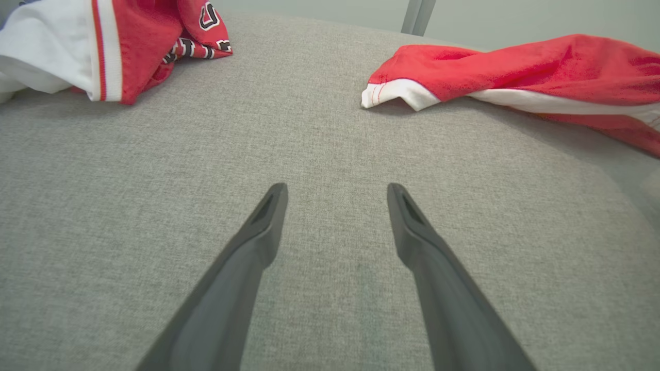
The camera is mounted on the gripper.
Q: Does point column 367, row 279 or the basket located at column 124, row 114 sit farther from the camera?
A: basket not visible
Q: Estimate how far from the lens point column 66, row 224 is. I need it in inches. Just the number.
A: 5.1
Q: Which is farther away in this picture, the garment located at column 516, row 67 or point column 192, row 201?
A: garment located at column 516, row 67
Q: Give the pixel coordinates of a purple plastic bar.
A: can't see any purple plastic bar
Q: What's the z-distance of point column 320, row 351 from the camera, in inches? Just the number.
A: 4.5
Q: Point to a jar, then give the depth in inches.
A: no jar in view
